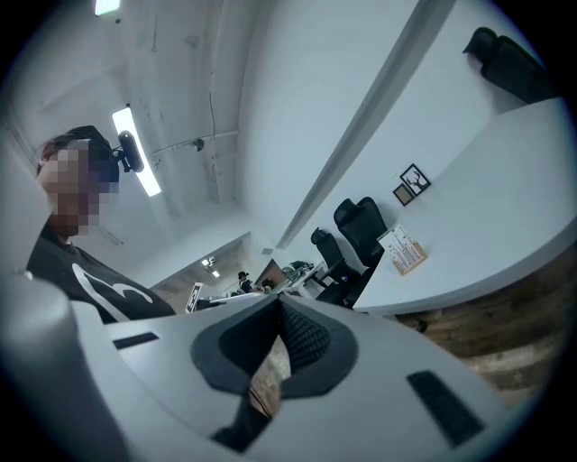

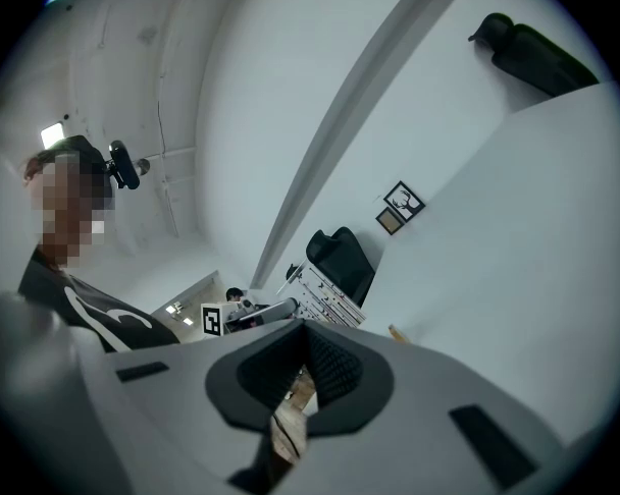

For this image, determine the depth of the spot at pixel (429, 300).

0.26 m

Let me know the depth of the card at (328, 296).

0.24 m

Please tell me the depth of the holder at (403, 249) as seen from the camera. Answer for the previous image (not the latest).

0.34 m

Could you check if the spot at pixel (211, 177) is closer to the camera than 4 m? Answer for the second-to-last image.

yes

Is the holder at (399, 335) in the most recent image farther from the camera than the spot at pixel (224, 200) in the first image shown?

no

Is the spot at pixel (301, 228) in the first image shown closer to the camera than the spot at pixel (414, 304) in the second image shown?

no

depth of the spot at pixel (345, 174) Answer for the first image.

1.15 m

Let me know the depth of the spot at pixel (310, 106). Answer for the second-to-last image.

0.90 m

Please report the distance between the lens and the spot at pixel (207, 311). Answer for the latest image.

0.26 m

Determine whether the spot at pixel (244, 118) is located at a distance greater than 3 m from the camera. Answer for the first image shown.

no

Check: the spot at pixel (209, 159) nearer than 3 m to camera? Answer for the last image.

yes

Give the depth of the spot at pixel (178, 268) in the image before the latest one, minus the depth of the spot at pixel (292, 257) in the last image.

0.56 m

